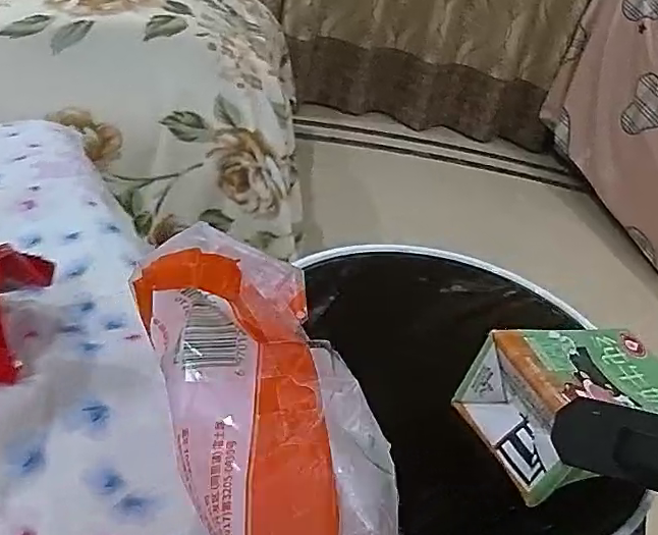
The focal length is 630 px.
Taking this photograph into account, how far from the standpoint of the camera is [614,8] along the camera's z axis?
1767 millimetres

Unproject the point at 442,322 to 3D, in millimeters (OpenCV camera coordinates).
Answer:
(66, 31, 362)

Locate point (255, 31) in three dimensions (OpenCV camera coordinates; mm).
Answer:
(-131, -441, 1101)

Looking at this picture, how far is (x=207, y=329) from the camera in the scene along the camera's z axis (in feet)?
0.435

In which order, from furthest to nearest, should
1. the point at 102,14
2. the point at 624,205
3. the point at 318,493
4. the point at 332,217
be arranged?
the point at 624,205 > the point at 332,217 > the point at 102,14 > the point at 318,493

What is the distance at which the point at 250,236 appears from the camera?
2.905 ft

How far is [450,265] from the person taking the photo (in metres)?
0.349

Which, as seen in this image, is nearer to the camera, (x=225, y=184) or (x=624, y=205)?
(x=225, y=184)

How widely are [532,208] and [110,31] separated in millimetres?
1299

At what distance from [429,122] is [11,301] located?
2.003 metres

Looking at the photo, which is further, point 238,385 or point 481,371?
point 481,371

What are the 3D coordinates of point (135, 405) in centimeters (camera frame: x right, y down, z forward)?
(-6.2, 4.2, 19.0)

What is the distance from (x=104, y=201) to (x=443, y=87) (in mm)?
1913

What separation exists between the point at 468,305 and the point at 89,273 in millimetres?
210

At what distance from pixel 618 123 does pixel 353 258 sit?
1.675 m

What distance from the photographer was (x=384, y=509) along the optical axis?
10.8cm

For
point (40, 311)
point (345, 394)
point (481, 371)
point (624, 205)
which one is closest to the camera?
point (345, 394)

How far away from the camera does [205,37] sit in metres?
0.847

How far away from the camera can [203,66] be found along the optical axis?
0.833m

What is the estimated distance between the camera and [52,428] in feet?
0.578

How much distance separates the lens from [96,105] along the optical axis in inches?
31.61

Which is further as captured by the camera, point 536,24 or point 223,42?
point 536,24

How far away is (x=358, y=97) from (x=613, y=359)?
193.8cm
